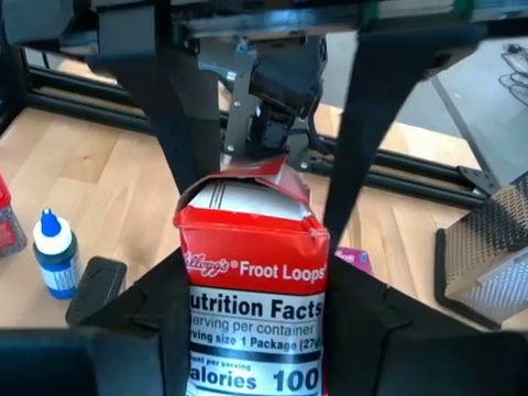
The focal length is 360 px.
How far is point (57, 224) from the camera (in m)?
0.280
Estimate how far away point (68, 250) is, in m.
0.293
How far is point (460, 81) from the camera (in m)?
2.887
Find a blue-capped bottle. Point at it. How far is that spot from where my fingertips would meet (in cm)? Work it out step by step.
Where the fingertips would meet: at (253, 257), depth ≈ 10.9 cm
Blue-capped bottle: at (55, 237), depth ≈ 28.1 cm
Forward = object depth - fingertip depth = 28.1 - 10.9 = 17.2 cm
Right of the fingertips ≈ -13.9 cm
Down from the fingertips ≈ 1.4 cm
Distance = √(forward² + right² + down²) = √(17.2² + (-13.9)² + 1.4²) = 22.2 cm
